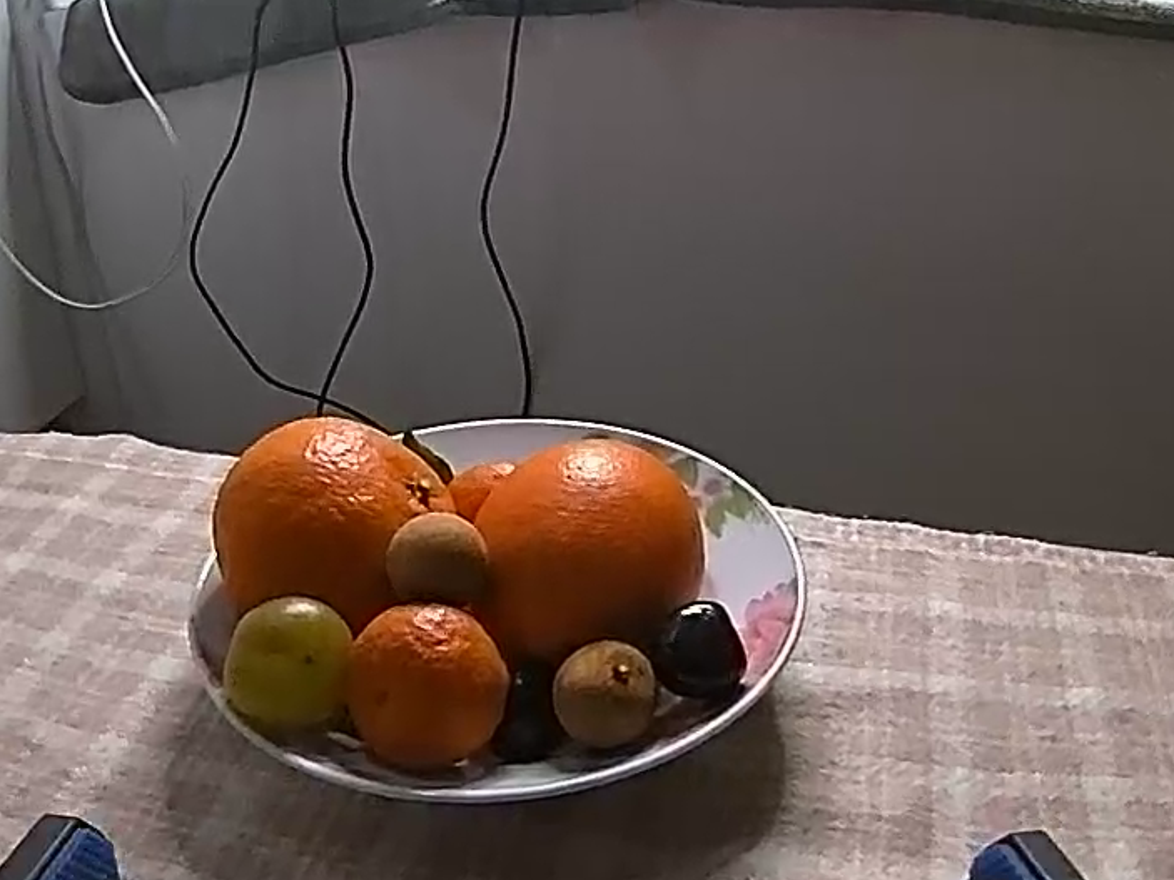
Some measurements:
With the camera turning rightward, would whatever is at the centre of the current view leave the shot earlier or later than the green-yellow citrus at [288, 663]?
(1) earlier
(2) later
2
Moving sideways, through which edge could the white floral plate at [772, 555] leave the frame only after the longer trip: left or right?
(1) left
(2) right
1
